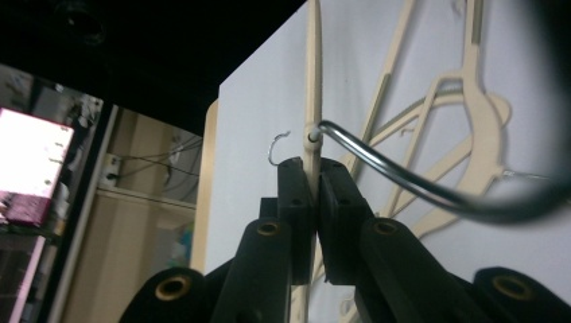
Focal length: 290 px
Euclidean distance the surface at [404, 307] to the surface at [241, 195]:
42.8 centimetres.
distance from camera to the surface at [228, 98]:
61.5 centimetres.
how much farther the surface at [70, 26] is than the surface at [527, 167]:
86.9 centimetres.
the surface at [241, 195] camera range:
46.8 centimetres.
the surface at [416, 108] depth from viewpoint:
28.2 centimetres.
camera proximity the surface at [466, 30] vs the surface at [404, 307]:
The surface at [404, 307].
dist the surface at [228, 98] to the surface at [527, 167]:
52.1 centimetres.
